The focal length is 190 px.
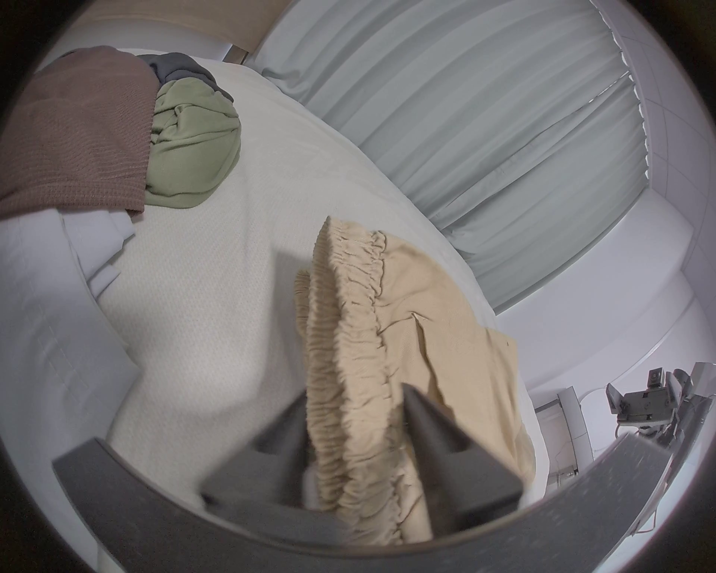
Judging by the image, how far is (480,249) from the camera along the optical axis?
1293 mm

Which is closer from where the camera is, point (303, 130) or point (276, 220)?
point (276, 220)

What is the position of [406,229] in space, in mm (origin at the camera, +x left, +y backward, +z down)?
(-113, -427, -133)

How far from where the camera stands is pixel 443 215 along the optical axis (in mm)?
1147

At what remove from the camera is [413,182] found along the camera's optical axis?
1025mm

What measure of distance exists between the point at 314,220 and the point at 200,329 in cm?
14.0

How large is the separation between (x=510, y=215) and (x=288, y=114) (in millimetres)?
1424

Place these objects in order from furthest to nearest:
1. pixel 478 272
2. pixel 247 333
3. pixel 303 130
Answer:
pixel 478 272 → pixel 303 130 → pixel 247 333

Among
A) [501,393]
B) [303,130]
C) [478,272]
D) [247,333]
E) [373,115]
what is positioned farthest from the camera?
[478,272]

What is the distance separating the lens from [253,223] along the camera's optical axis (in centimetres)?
12.4

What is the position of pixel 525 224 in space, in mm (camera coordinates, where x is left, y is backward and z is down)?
(-1237, -1110, -462)

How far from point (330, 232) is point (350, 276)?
0.032 metres

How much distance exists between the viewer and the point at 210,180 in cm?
10.2

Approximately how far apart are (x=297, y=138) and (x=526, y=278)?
6.731 feet

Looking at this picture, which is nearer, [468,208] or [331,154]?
[331,154]

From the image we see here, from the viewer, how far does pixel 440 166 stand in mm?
946

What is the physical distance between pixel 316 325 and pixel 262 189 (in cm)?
13.1

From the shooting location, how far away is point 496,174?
0.902m

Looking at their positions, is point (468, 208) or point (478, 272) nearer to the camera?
point (468, 208)

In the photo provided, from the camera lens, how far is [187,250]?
8.1 centimetres

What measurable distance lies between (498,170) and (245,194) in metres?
1.345

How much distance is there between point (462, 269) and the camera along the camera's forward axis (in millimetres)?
906

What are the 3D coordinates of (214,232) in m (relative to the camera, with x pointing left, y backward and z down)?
(0.087, -0.099, -0.033)
